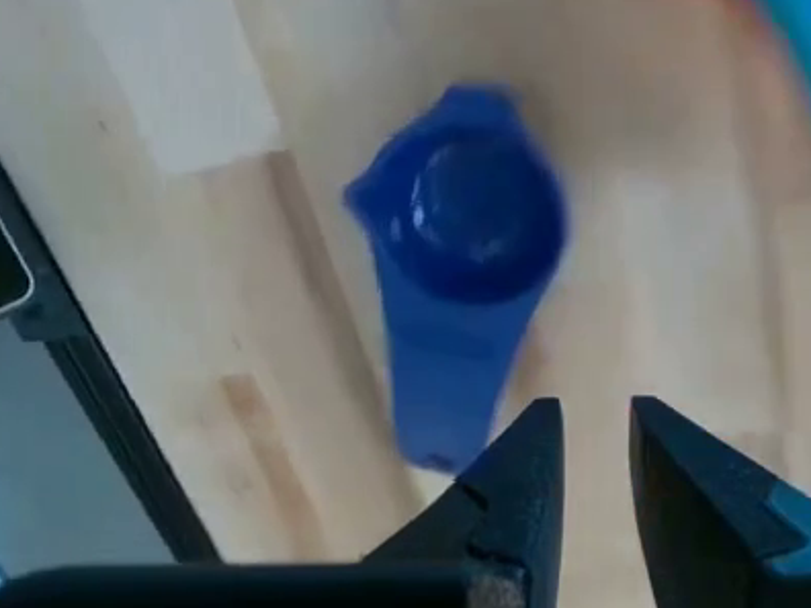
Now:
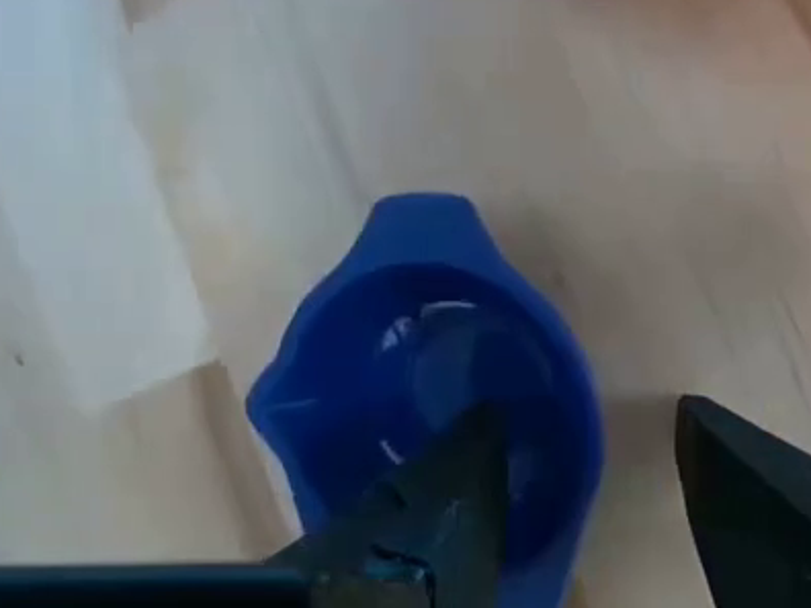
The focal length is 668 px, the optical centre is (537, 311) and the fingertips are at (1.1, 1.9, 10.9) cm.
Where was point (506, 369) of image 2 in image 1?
[505, 187]
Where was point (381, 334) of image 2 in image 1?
[431, 155]
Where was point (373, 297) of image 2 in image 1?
[435, 139]
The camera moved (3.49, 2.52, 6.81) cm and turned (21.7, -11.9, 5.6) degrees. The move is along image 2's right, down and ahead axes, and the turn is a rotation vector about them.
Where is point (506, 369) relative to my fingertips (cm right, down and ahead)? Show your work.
Same point in image 1: (505, 187)
Lens distortion: small
Corrected for the turn = (505, 187) rotated by (-21.7, 11.9, -5.6) degrees = (647, 440)
Disparity in x = 647 - 506 = 141 px
Pixels from centre = 647 - 537 = 110 px
Depth = (focal length * move right - pixels from centre * move ahead) / disparity = (668 * 3.49 - 110 * 6.81) / 141 = (2331.32 - 749.1) / 141 = 1582.22 / 141 = 11.2 cm
Right of the camera = (x - centre x) * depth / focal length = (506 - 537) * 11.2 / 668 = -0.5 cm
Down from the camera = (y - centre y) * depth / focal length = (369 - 311) * 11.2 / 668 = 1.0 cm
Offset = (right, down, depth) - fingertips = (-0.5, 1.0, 11.2) - (1.1, 1.9, 10.9) = (-1.6, -0.9, 0.3) cm
If I closed now, would that point be between the fingertips? maybe
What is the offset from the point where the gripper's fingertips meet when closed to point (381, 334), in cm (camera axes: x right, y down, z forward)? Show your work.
Same point in image 1: (431, 155)
Lens distortion: small
Corrected for the turn = (431, 155) rotated by (-21.7, 11.9, -5.6) degrees = (571, 416)
Disparity in x = 571 - 381 = 190 px
Pixels from centre = 571 - 537 = 34 px
Depth = (focal length * move right - pixels from centre * move ahead) / disparity = (668 * 3.49 - 34 * 6.81) / 190 = (2331.32 - 231.54) / 190 = 2099.78 / 190 = 11.1 cm
Right of the camera = (x - centre x) * depth / focal length = (381 - 537) * 11.1 / 668 = -2.6 cm
Down from the camera = (y - centre y) * depth / focal length = (334 - 311) * 11.1 / 668 = 0.4 cm
Offset = (right, down, depth) - fingertips = (-2.6, 0.4, 11.1) - (1.1, 1.9, 10.9) = (-3.7, -1.5, 0.2) cm
If I closed now, would that point be between the fingertips? maybe
